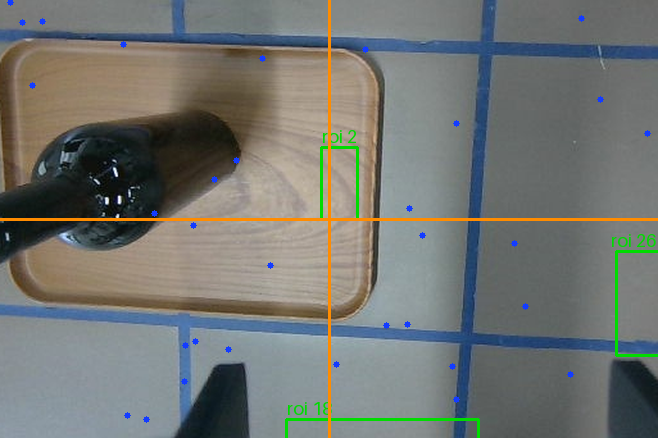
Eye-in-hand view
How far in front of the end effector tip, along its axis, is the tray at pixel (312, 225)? About 325 mm.
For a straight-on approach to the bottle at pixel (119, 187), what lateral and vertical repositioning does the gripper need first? Left: 150 mm / up: 28 mm.
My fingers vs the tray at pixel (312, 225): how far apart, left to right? Left: 67 mm.
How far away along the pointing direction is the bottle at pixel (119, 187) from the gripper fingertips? About 160 mm.
